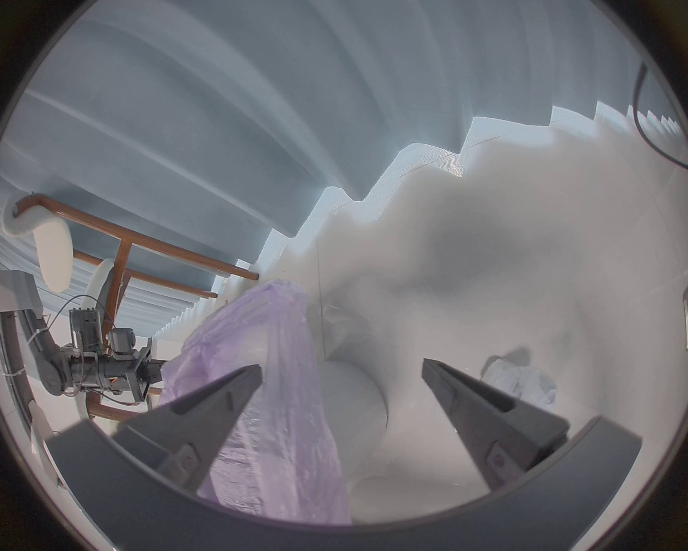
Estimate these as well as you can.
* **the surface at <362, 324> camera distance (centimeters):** 32.3
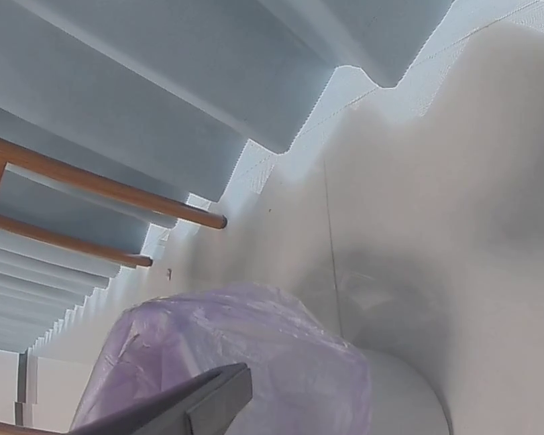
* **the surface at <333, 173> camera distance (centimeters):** 47.9
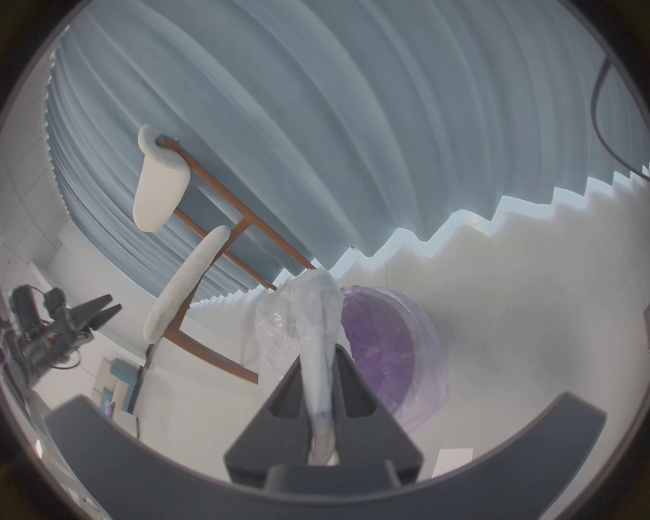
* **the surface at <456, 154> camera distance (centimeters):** 33.3
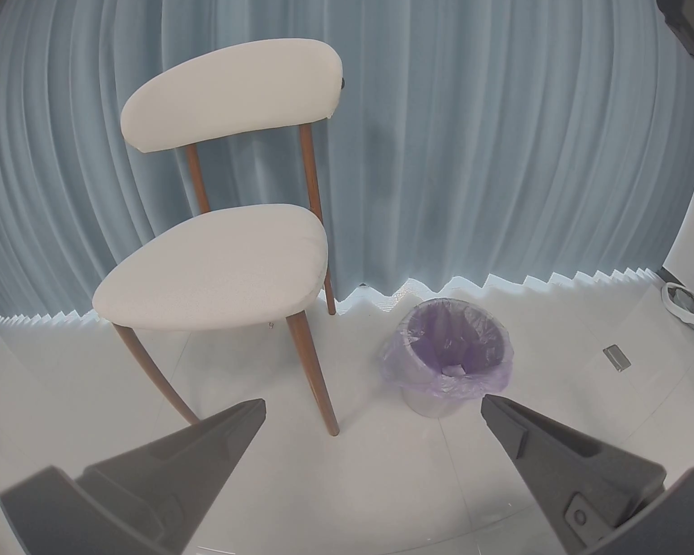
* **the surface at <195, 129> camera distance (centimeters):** 42.1
